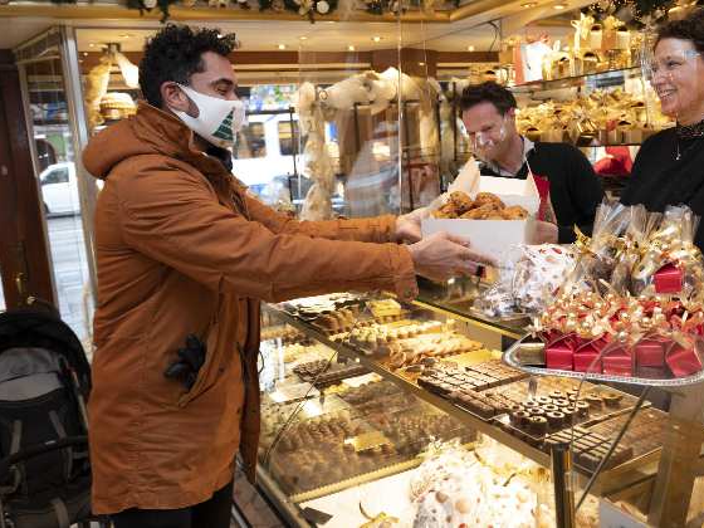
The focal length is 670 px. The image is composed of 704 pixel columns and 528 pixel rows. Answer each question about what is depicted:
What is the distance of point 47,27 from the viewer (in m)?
4.46

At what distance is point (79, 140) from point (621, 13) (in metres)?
3.48

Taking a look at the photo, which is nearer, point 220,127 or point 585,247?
point 585,247

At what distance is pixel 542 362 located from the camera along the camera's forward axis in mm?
1200

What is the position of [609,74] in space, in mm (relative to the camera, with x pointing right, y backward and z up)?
(1410, -3641, 1037)

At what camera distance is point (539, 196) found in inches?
69.8

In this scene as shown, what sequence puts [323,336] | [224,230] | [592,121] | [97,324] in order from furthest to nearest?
1. [592,121]
2. [323,336]
3. [97,324]
4. [224,230]

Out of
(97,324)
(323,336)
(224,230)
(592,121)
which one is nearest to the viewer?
(224,230)

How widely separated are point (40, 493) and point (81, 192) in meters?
2.37

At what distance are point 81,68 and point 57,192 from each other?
1.08 meters

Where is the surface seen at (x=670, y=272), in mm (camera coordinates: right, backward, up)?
(595, -1238, -15)

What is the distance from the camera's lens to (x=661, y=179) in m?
1.89

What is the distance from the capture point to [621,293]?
1.29m

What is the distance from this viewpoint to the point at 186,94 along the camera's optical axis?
75.7 inches

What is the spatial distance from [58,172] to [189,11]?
1682 millimetres

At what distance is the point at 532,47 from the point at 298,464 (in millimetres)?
2789

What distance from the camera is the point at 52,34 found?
4.46 meters

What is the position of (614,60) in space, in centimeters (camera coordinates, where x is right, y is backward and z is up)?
(142, -359, 110)

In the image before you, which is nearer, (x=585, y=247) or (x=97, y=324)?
(x=585, y=247)

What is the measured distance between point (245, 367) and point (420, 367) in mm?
577

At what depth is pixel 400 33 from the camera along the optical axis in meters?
4.03

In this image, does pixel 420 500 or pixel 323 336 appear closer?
pixel 420 500

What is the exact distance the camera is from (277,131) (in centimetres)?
622
